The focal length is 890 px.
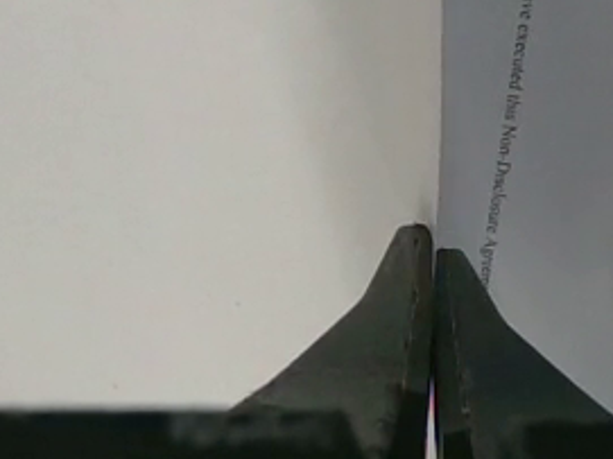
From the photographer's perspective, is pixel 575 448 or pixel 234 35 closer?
pixel 575 448

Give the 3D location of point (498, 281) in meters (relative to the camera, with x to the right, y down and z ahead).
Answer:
(0.043, 0.012, 0.194)

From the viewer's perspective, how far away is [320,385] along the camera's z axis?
0.292 ft

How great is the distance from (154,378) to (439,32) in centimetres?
11.9

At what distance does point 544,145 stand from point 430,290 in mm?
72

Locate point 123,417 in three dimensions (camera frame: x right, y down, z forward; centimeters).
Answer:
(-0.7, 0.7, 3.8)

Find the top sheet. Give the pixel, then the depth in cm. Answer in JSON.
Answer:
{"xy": [50, 53], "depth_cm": 20.6}

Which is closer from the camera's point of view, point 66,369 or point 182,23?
point 182,23

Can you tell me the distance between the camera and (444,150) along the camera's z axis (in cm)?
18.5

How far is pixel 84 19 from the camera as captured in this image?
0.20m

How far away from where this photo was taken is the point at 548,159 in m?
0.18

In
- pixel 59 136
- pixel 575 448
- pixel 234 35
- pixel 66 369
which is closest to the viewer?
pixel 575 448

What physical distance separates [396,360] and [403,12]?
0.10 m

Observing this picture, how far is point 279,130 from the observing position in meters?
0.20

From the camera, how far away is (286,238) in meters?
0.21

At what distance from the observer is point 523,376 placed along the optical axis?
8.9cm

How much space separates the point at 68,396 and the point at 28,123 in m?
0.08

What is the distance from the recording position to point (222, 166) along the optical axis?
204 mm
